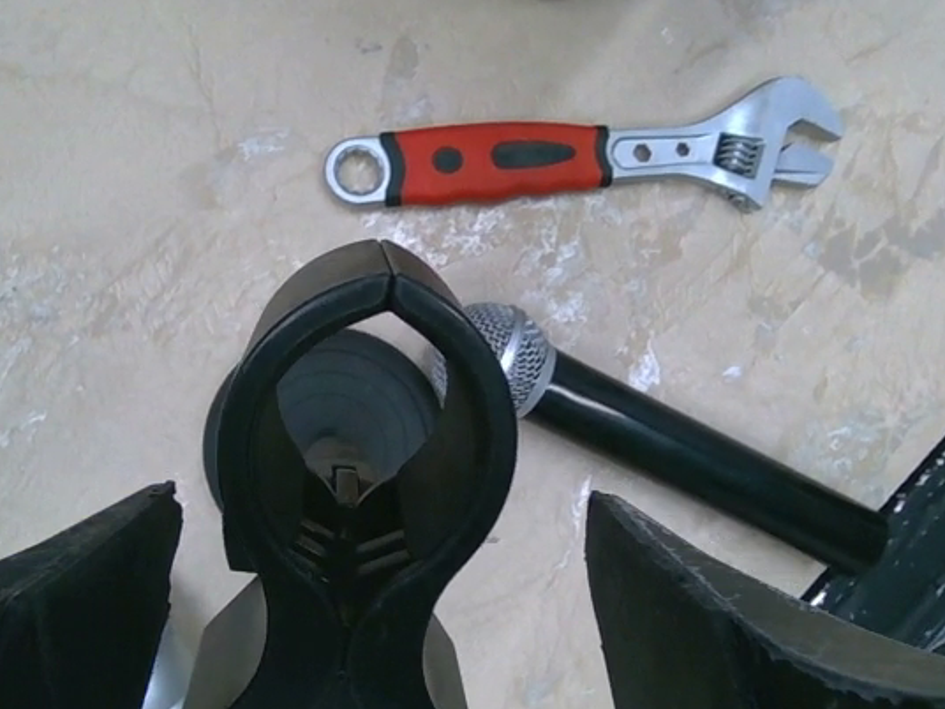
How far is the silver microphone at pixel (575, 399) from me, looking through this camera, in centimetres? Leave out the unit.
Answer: 32.8
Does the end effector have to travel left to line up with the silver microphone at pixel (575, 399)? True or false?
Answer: false
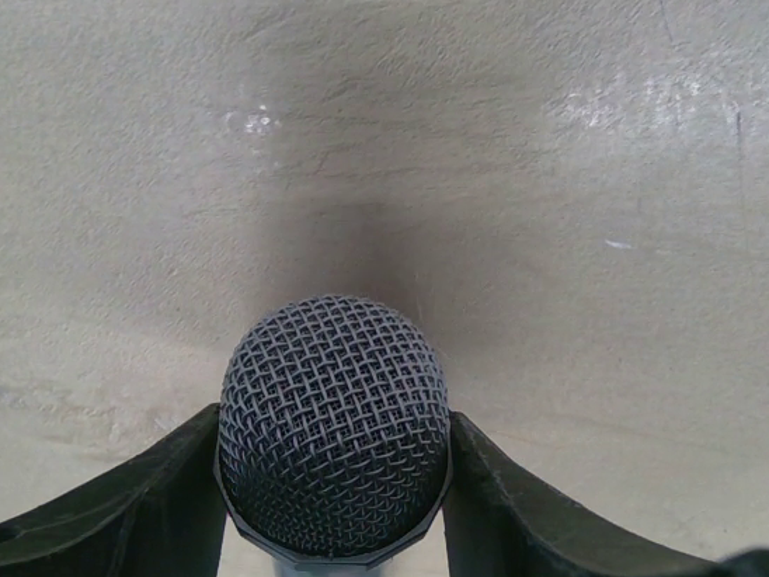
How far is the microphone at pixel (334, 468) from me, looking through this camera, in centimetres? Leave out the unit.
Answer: 10.3
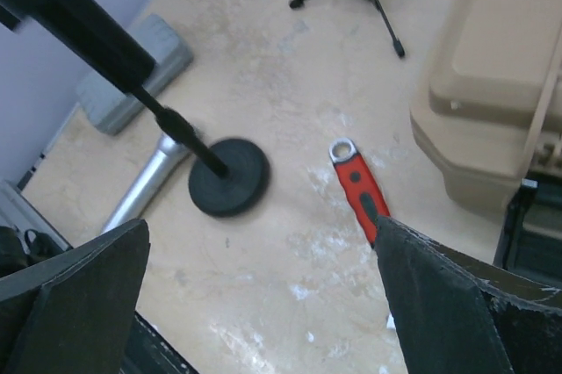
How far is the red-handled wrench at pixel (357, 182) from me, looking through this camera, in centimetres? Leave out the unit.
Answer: 42.0
